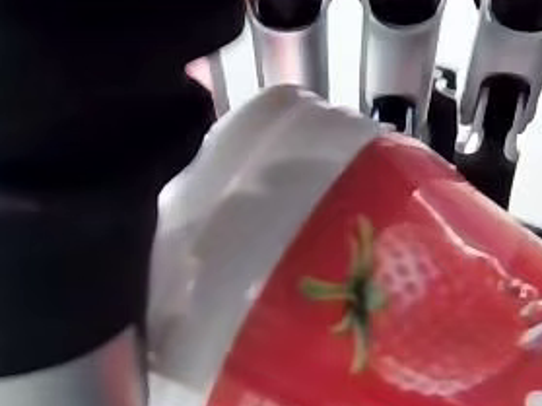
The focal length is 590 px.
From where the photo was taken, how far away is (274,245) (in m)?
0.085

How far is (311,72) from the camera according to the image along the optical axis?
142 mm

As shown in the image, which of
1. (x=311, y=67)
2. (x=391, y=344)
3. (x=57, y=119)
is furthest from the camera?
(x=311, y=67)

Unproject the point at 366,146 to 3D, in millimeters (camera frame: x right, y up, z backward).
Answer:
(15, 9, -92)

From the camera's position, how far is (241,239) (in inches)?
3.38

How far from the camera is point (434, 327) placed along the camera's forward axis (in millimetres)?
84

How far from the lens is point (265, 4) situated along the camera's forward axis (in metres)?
0.128

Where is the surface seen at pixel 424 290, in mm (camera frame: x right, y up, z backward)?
(23, -13, -86)

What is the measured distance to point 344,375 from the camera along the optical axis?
82 millimetres

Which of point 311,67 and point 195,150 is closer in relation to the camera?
point 195,150

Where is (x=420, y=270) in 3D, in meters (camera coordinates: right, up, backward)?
(0.022, -0.010, -0.086)

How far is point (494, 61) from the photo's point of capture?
0.432 ft

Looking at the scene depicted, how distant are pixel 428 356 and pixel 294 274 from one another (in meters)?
0.023

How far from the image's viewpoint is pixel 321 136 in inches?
3.66

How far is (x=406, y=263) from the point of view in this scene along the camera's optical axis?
86 mm

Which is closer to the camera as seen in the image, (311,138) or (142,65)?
(142,65)

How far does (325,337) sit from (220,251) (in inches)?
0.77

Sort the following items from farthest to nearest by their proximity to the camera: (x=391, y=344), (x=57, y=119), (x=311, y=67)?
(x=311, y=67)
(x=391, y=344)
(x=57, y=119)

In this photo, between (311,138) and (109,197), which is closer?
(109,197)

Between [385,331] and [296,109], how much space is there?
0.126ft

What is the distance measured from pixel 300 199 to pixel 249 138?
0.54 inches
